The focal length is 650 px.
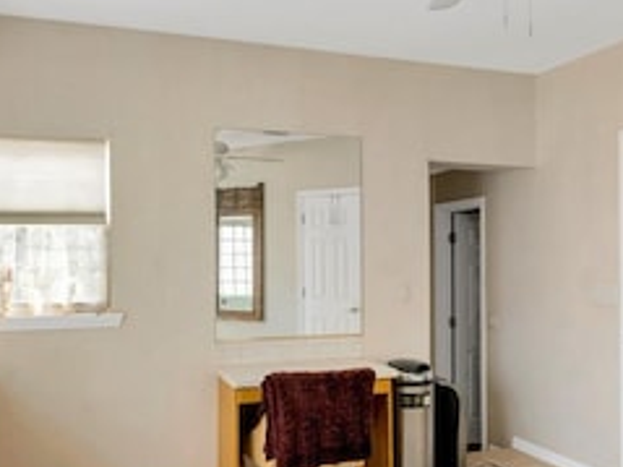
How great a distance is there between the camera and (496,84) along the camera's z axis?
449 centimetres

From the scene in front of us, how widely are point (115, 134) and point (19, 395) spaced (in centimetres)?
147

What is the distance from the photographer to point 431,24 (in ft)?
11.8

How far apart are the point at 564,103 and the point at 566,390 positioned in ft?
6.16

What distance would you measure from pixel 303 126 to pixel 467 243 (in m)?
2.03

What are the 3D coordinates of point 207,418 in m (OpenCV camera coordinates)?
(-0.59, 1.06, 3.64)

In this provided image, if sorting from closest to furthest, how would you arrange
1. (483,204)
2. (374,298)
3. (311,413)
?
(311,413), (374,298), (483,204)

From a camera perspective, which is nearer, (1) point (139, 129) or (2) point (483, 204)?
(1) point (139, 129)

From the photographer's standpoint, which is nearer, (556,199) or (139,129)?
(139,129)

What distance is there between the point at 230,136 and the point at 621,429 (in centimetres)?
285

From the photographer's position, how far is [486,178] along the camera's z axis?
198 inches

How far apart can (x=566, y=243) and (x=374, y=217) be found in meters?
1.28

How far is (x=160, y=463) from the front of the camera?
3.54 meters

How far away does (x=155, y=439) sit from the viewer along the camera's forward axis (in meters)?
3.55

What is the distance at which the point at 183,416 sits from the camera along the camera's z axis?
3604mm

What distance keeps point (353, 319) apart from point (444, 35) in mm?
1761

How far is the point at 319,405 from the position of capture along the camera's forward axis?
3234 millimetres

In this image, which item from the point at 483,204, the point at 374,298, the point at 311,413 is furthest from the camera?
the point at 483,204

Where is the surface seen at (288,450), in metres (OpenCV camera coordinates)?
(-0.12, 1.06, 3.14)

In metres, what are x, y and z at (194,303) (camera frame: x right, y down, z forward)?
(-0.67, 0.41, 3.67)

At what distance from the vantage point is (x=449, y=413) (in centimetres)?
416

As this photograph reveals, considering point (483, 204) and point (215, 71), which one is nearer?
point (215, 71)

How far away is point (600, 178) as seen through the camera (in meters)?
4.00
